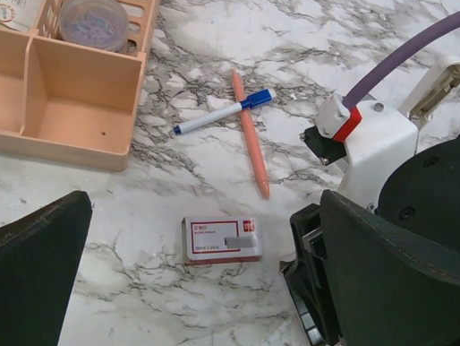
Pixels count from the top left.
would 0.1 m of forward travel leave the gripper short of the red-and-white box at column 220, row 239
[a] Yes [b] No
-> b
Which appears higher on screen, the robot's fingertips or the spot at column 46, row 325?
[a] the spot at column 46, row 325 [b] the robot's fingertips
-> b
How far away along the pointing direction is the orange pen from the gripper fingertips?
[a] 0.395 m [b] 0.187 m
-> b
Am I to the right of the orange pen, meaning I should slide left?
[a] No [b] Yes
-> a
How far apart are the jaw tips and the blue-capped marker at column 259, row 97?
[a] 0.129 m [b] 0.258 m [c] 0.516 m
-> b
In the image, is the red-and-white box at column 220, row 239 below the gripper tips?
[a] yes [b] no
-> a
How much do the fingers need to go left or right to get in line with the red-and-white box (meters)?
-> 0.006 m right
